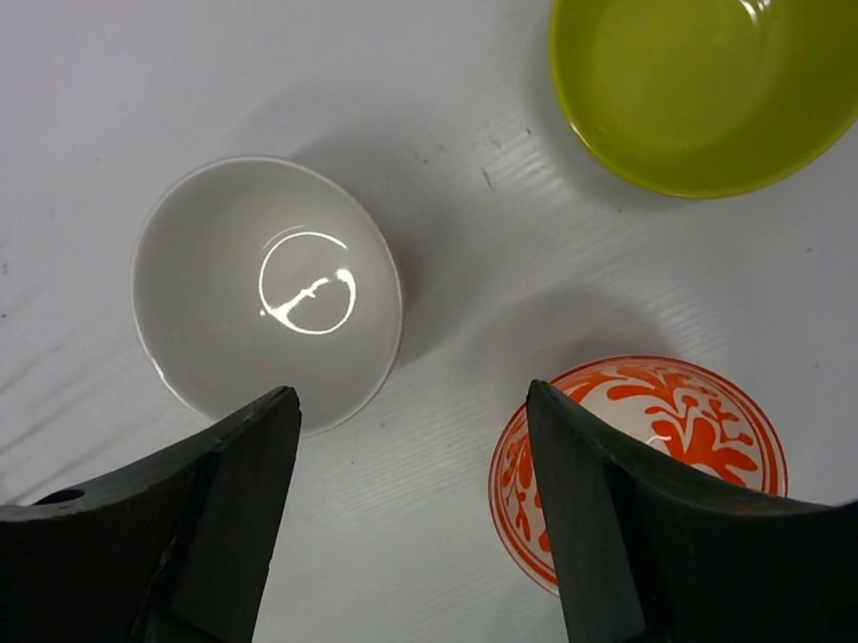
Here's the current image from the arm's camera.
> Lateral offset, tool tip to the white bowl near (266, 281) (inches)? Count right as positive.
-2.9
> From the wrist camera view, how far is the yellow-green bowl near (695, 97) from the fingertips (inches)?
7.0
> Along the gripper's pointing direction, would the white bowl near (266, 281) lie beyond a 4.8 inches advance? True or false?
False.
